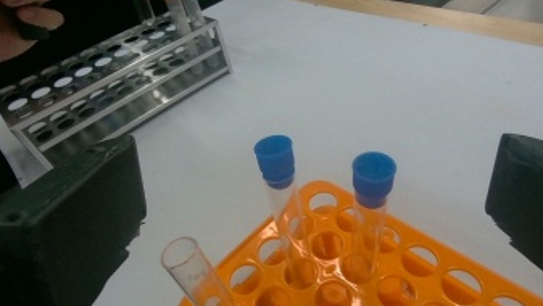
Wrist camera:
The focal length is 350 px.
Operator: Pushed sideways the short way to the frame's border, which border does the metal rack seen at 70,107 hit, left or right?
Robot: left
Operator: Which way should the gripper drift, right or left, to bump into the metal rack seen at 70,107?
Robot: left
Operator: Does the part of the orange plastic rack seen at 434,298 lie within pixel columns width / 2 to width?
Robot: yes
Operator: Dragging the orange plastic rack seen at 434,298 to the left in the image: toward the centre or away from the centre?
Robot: toward the centre
